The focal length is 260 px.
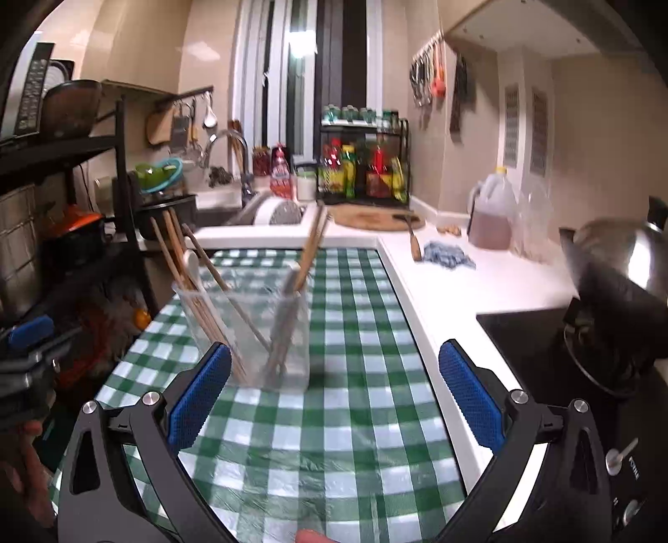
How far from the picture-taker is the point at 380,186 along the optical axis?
104.3 centimetres

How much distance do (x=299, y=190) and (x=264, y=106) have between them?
21.32 inches

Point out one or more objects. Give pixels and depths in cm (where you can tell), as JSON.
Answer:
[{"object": "steel pot", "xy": [618, 267]}, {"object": "cutting board", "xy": [376, 217], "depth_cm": 83.6}, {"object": "blue cloth", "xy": [449, 255], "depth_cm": 53.8}, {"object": "white counter", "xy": [480, 284], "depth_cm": 46.5}, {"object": "jug", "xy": [491, 213], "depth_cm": 61.1}]

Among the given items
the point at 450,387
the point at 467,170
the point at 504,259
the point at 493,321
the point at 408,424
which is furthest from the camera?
the point at 467,170

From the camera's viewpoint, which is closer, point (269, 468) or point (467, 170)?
point (269, 468)

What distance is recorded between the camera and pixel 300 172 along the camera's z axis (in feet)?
3.792

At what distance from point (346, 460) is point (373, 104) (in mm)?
1391

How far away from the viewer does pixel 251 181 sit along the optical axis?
3.516 feet

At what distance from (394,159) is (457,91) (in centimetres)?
45.5

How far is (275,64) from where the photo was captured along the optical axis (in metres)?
1.002

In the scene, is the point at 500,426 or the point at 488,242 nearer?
the point at 500,426

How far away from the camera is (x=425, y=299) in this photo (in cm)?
41.3

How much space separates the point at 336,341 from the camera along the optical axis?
0.399m

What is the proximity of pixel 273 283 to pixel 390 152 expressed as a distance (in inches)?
33.18

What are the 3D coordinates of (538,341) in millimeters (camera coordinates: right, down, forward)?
(316, 104, 292)

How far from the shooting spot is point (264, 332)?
0.263 m

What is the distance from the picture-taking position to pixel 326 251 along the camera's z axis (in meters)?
0.738

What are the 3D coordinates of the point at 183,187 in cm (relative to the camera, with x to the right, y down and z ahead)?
(-78.0, -44.5, 110.9)
